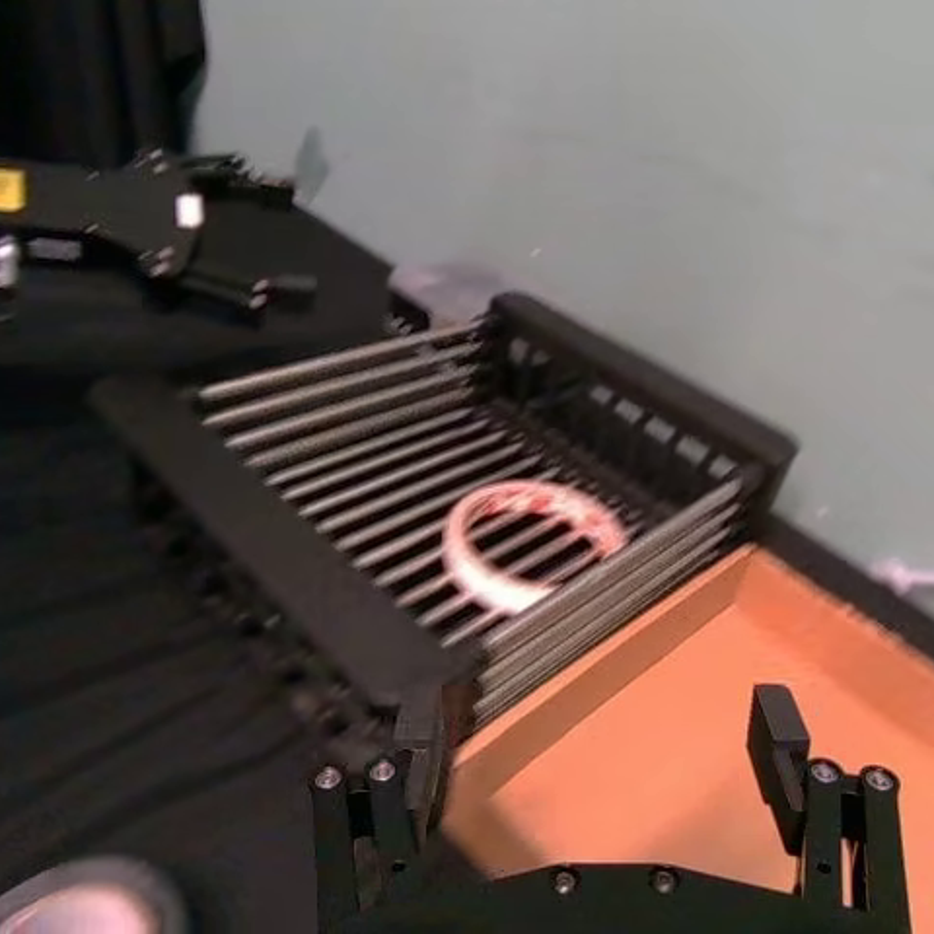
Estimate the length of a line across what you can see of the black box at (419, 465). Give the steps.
Physical size ≈ 25.7 cm
Edge pixels: (210, 610), (604, 339)
Size in pixels = √((604 - 210)² + (610 - 339)²) = 478 px
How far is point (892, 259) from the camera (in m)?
0.420
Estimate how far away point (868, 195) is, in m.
0.421
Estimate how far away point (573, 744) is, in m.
0.323
